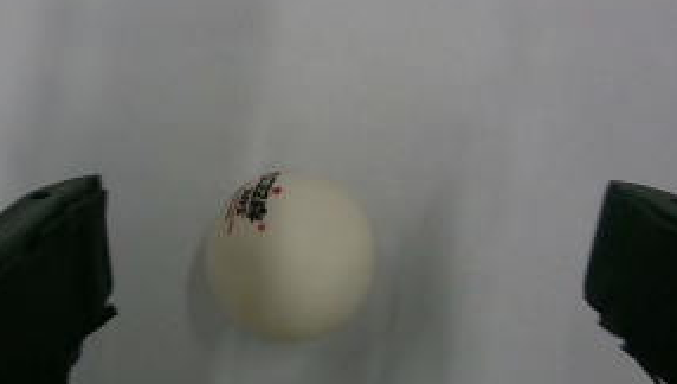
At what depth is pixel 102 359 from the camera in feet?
0.466

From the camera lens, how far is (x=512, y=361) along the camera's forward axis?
0.146m

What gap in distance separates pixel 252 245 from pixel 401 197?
0.053m

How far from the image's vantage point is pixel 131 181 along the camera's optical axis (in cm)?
14.2

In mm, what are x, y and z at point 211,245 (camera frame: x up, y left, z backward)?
(-12, 29, -116)

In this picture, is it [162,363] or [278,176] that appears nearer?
[278,176]

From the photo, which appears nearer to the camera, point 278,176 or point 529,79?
point 278,176

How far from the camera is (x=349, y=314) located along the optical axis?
11.9 cm

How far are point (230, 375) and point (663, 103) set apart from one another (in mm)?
142

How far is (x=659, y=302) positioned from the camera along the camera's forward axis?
81mm

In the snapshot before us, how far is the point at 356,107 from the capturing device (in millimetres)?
144

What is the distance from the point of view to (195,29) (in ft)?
0.468

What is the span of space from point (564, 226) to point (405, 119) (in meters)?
0.053

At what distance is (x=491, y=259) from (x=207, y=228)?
0.079 meters

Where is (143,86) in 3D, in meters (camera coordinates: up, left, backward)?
(0.030, 0.056, -0.142)

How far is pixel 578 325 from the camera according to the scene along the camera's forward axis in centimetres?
14.7

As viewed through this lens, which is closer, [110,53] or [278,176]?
[278,176]

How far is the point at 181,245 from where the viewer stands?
0.143m

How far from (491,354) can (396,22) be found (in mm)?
96

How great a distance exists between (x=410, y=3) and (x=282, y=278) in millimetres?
86

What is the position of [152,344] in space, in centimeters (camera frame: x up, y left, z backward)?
(-4.3, 5.3, -14.3)
